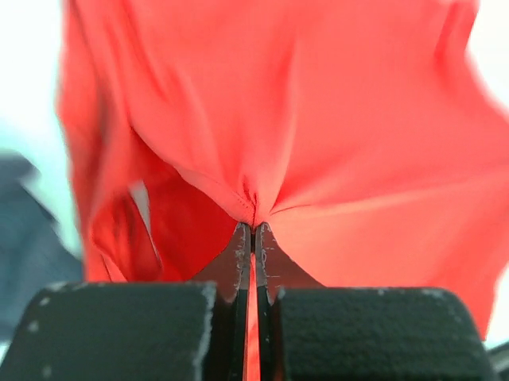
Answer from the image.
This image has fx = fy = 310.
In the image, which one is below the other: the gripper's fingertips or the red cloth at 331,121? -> the gripper's fingertips
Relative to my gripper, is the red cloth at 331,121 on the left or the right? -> right
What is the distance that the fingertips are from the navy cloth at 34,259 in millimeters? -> ~233 millimetres
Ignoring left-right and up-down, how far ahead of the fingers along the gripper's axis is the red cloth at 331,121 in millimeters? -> ~197 millimetres
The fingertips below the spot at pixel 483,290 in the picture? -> no
